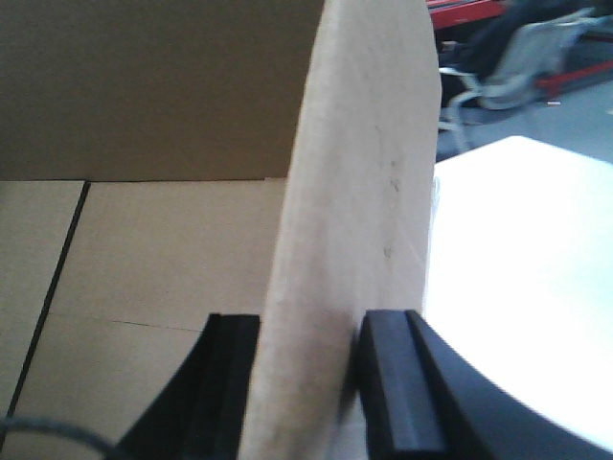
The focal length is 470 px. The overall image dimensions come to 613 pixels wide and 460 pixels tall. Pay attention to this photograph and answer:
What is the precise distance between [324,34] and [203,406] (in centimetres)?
8.6

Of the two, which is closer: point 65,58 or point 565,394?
point 65,58

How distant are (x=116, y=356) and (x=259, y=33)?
0.266 meters

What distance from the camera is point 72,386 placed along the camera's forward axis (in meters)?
0.366

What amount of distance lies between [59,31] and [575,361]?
0.641 meters

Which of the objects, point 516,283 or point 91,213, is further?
point 516,283

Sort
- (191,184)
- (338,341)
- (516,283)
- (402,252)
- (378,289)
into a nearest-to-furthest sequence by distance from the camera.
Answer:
(338,341) < (378,289) < (402,252) < (191,184) < (516,283)

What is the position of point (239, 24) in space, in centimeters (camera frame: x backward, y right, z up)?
(-22.9, -3.2, 9.2)

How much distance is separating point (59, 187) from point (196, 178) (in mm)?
142

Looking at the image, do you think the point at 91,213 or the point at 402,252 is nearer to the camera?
the point at 402,252

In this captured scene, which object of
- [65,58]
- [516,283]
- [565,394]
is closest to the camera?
[65,58]

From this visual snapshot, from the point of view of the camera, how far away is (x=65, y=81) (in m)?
0.288

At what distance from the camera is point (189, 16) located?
232 mm

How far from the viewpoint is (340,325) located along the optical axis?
0.100 m

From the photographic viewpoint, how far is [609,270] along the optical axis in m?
0.691

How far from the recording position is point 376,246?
140 millimetres

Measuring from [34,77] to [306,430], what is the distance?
0.928 feet

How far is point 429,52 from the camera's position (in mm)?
254

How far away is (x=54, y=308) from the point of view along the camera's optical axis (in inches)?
15.68

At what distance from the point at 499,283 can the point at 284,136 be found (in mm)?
505

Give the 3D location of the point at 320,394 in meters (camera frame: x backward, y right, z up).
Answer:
(-0.088, 0.003, -0.033)

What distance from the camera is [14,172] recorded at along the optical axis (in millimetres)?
429

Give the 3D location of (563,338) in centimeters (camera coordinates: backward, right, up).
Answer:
(-62.0, 33.6, -16.1)
